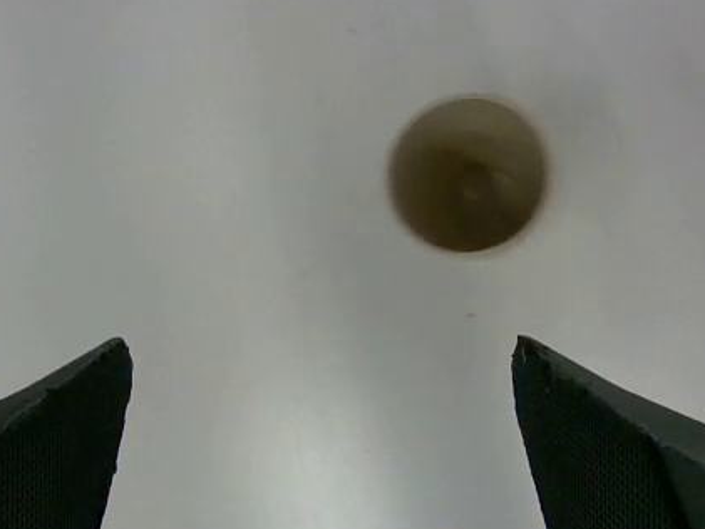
Hey, which is nearer the camera, pixel (x=76, y=508) or pixel (x=305, y=454)? Answer: pixel (x=76, y=508)
what is distance of pixel (x=605, y=129) to the camera
In cm, please. Answer: 38.1 cm
What distance separates pixel (x=401, y=297) from the camera? In cm, please. Answer: 40.4 cm
Tell me the distance from the camera to pixel (x=509, y=20). In cm, please. Answer: 39.8 cm
what is distance of pixel (x=231, y=380) to the camera
In cm, please. Answer: 42.9 cm
Pixel (x=570, y=342) — depth? In cm, please. Answer: 37.9 cm
Estimate the true distance between pixel (x=605, y=129) and pixel (x=305, y=454). In cm, please. Answer: 26.6 cm
